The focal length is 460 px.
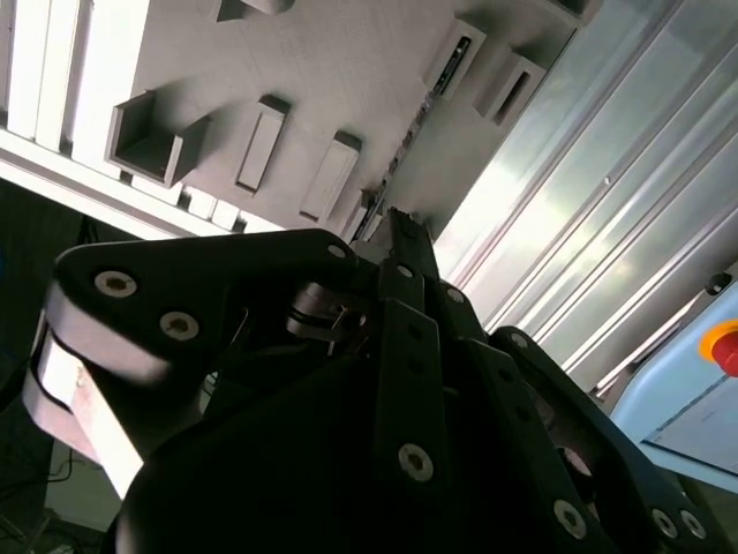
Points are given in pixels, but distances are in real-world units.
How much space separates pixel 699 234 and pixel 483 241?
0.143 metres

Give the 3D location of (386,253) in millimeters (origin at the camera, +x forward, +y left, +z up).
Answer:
(144, -6, 6)

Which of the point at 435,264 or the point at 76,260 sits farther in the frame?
the point at 435,264

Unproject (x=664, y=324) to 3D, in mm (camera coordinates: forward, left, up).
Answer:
(342, -224, -39)

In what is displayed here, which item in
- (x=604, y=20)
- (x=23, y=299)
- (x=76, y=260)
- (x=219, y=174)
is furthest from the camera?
(x=23, y=299)

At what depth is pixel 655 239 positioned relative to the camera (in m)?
0.306

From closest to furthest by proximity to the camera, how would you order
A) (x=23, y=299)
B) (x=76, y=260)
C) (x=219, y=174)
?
(x=76, y=260), (x=219, y=174), (x=23, y=299)

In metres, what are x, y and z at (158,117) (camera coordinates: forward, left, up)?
(0.273, 0.126, 0.094)

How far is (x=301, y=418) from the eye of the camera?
0.074 metres

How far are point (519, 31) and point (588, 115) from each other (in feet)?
0.217

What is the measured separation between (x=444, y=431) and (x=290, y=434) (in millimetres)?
25

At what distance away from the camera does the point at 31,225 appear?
49.16 inches

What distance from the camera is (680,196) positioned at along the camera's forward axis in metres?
0.289

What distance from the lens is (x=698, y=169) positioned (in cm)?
27.9

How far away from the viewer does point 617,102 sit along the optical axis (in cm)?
26.1

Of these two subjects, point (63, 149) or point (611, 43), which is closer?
point (611, 43)

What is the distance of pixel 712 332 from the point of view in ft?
0.955

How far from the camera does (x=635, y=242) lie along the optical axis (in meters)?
0.308

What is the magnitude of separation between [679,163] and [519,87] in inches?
4.86

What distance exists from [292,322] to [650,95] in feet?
0.850

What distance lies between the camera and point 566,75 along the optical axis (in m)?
0.255

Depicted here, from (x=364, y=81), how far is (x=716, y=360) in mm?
282
